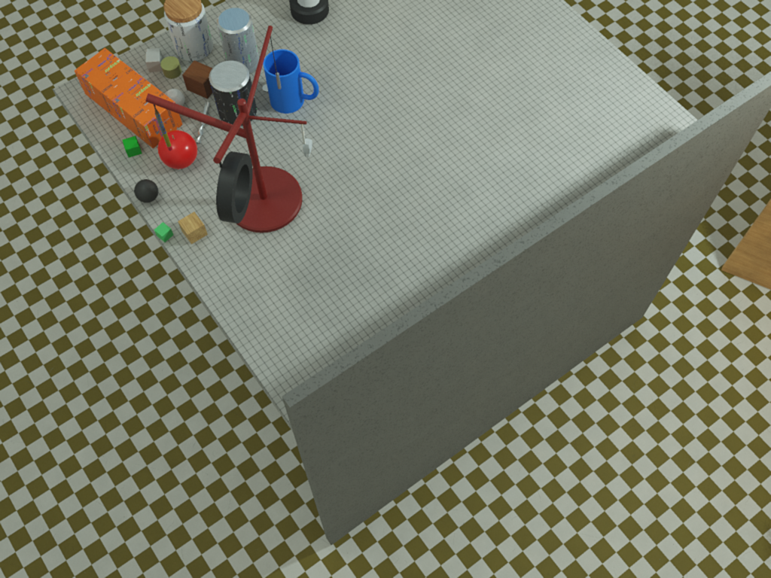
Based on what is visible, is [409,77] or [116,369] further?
[116,369]

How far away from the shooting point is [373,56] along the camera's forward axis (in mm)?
1755

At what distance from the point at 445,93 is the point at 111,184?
119.1 cm

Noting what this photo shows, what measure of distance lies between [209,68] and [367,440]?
0.774m

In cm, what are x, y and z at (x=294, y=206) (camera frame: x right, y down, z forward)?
(-16.5, -15.0, 157.5)

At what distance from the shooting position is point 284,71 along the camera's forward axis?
5.501 feet

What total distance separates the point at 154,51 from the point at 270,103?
0.259 meters

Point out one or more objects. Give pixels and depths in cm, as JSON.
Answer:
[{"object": "jar", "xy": [188, 28], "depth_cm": 166.6}, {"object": "cube", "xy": [163, 232], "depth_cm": 154.2}]

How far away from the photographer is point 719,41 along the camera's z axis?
2727mm

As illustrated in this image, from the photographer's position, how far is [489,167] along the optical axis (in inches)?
64.19

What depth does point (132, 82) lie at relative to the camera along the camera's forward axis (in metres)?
1.637

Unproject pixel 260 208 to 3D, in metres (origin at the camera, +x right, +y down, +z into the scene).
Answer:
(-0.226, -0.147, 1.574)

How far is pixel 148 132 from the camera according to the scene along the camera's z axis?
1.610 metres

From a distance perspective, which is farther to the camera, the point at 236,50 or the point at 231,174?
the point at 236,50

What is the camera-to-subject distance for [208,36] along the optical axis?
5.654 ft

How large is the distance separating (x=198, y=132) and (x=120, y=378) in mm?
828

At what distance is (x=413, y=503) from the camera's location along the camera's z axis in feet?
6.786

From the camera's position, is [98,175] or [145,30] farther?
[145,30]
